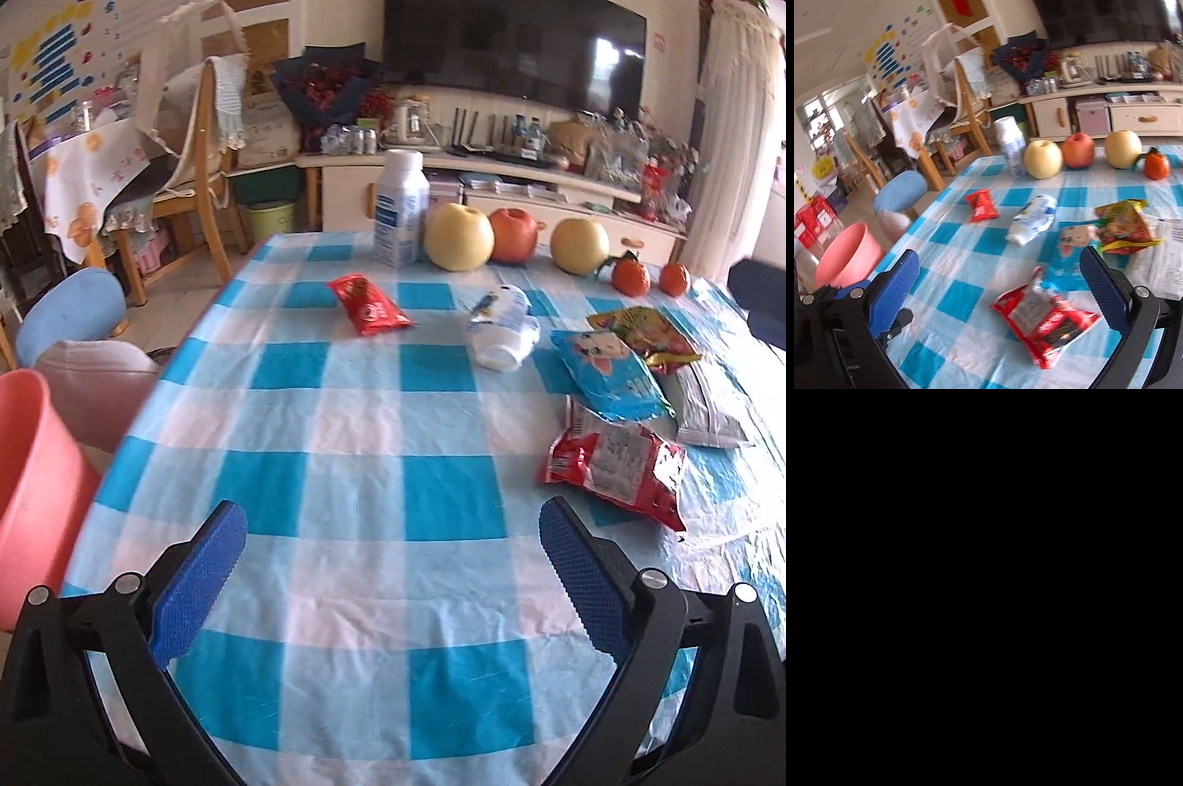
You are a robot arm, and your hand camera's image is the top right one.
The TV cabinet at (1133, 111) lies at roughly 98.6 cm from the camera.
Along the camera's viewing axis, the yellow-red packet at (1124, 225) is 20.5 cm out.
The distance between the lens and the large torn red wrapper at (1044, 320) is 16.8 cm.
The depth of pixel (1055, 243) exceeds that of the silver packet at (1162, 261) by 12.0 cm.
